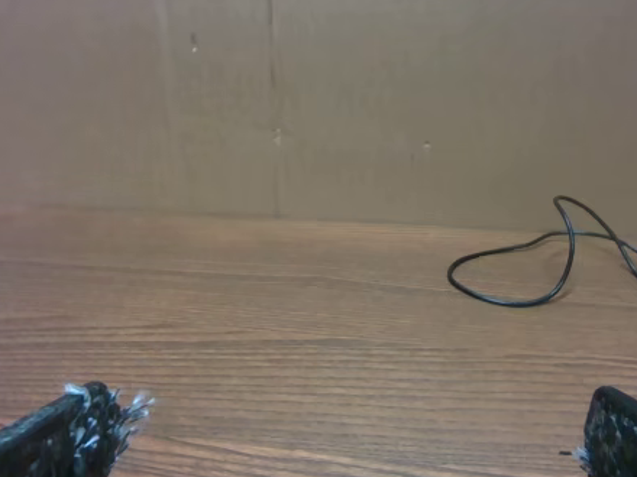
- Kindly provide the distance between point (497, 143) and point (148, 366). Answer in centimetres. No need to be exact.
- 45 centimetres
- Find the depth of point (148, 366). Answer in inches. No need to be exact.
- 15 inches
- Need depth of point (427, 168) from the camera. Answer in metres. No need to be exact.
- 0.59 metres
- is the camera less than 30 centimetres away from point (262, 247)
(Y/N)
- N
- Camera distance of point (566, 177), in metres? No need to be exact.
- 0.56 metres
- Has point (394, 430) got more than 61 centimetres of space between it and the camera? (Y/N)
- N
